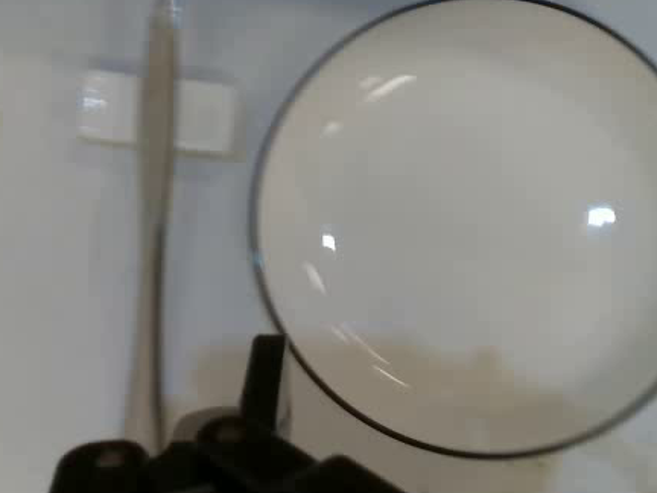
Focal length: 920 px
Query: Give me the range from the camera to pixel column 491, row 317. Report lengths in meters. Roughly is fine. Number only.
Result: 0.39
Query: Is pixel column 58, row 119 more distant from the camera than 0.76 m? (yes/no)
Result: no
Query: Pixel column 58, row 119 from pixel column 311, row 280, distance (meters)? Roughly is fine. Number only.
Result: 0.14
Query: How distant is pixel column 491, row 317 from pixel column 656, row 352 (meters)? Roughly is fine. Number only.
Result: 0.07
